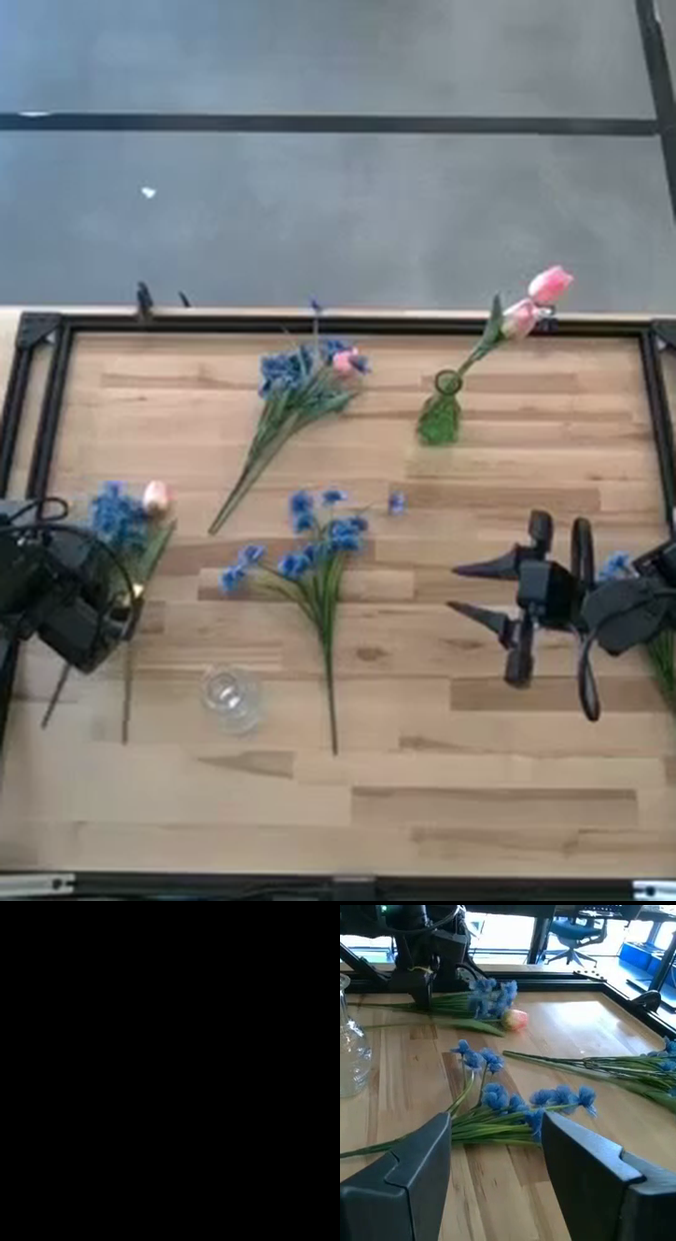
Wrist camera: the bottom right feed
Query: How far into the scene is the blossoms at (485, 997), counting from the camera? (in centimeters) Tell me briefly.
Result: The camera sees the blossoms at (485, 997) at a depth of 50.7 centimeters.
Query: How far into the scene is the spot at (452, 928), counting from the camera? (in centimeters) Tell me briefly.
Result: The camera sees the spot at (452, 928) at a depth of 50.8 centimeters.
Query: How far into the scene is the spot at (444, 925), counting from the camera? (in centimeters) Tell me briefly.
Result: The camera sees the spot at (444, 925) at a depth of 48.7 centimeters.
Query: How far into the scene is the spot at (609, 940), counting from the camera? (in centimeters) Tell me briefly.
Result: The camera sees the spot at (609, 940) at a depth of 398.3 centimeters.
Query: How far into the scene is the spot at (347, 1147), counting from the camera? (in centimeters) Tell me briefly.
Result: The camera sees the spot at (347, 1147) at a depth of 28.5 centimeters.
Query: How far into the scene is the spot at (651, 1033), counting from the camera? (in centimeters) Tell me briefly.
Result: The camera sees the spot at (651, 1033) at a depth of 59.4 centimeters.
